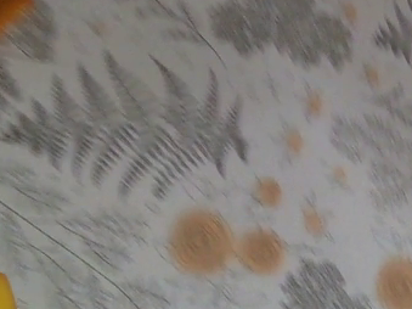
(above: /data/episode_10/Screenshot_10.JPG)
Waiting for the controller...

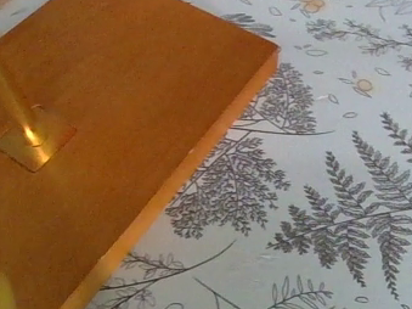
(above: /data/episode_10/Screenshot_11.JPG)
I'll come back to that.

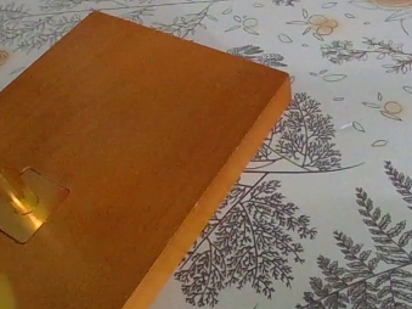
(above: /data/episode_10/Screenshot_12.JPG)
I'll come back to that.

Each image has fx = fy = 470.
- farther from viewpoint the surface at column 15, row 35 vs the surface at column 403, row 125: the surface at column 15, row 35
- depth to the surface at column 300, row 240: 7 in
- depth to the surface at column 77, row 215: 7 in
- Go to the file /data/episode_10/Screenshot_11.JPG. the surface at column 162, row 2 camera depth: 10 in
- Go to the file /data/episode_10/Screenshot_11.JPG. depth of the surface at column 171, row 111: 8 in
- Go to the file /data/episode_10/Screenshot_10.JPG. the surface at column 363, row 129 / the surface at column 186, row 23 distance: 6 in
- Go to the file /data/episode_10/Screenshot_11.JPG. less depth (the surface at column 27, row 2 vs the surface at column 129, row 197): the surface at column 129, row 197
